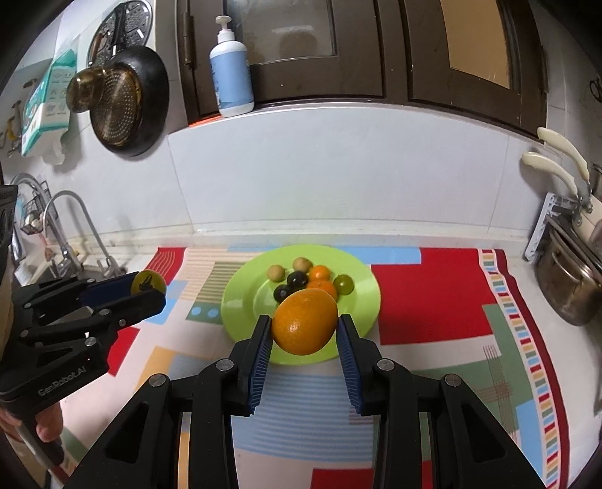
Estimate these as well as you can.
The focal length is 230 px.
Looking through the camera, the spot at pixel 361,242 is about 38.3 cm away.
The z-distance from the camera to the spot at pixel 120,325 is 9.6 cm.
In this image, the depth of the tomato at 148,283 is roughly 13.7 cm.
The camera sees the plate at 361,301 at a depth of 29.6 cm.
By my estimate, the spot at pixel 360,183 is 33.8 cm from the camera.
Looking through the camera, the spot at pixel 237,273 is about 35.4 cm away.
The distance between the lens and the patterned mat at 433,293 is 30.7 cm.
